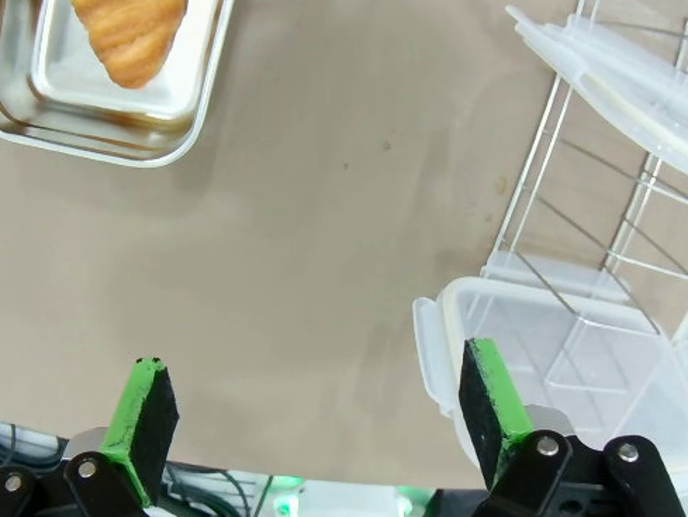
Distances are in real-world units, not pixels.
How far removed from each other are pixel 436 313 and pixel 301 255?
95 millimetres

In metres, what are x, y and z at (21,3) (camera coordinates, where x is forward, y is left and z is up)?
(0.213, 0.173, 0.137)

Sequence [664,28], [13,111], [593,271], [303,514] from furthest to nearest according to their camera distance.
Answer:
[303,514] > [593,271] > [664,28] > [13,111]

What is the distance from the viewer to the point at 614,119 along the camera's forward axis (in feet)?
0.524

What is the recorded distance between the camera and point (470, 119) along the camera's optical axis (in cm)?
28.8

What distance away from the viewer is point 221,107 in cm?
27.3

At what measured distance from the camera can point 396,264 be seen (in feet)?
1.075

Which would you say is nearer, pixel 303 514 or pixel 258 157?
pixel 258 157

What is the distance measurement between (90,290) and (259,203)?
135 millimetres

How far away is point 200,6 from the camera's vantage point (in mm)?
246

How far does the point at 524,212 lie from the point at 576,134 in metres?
0.061

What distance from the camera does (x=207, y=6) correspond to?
0.246 meters

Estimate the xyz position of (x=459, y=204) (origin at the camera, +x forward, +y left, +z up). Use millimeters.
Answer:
(313, -72, 33)

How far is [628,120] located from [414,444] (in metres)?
0.327

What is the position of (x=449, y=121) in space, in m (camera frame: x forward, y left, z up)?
(0.288, -0.062, 0.079)

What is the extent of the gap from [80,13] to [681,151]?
0.266m

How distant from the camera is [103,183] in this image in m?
0.286

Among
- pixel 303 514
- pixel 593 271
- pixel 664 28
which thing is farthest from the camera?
pixel 303 514

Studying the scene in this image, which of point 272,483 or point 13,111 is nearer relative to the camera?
point 13,111

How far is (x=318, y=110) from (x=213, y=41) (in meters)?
0.072

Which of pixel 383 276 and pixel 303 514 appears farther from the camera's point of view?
pixel 303 514

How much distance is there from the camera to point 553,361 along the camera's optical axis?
0.285 meters

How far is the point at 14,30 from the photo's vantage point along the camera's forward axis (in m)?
0.217
